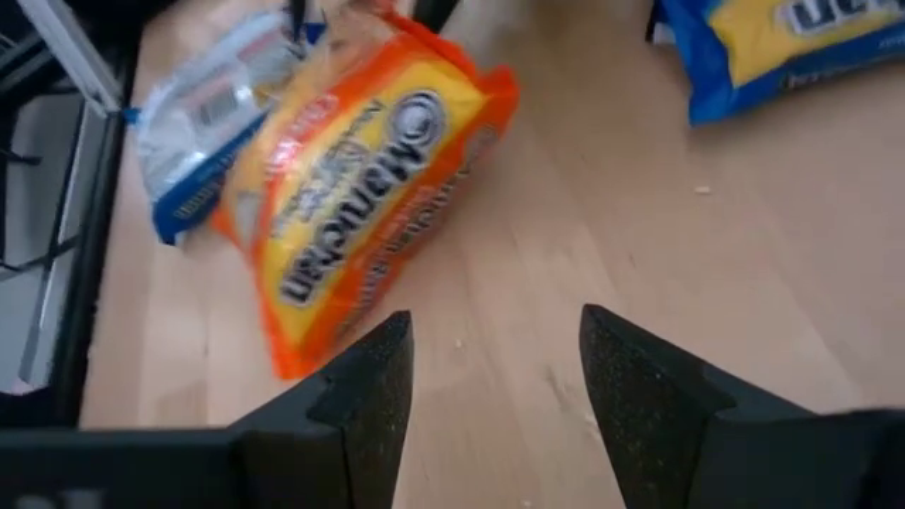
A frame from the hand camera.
Operator: How much farther forward along the gripper's pointing direction is the packet at <390, 115> than the fingertips in cm?
Robot: approximately 8.8 centimetres
Operator: what correction lines the end effector up with the packet at <390, 115>? horizontal and vertical
In cm, please.
Robot: 3.5 centimetres to the left, then 4.3 centimetres up
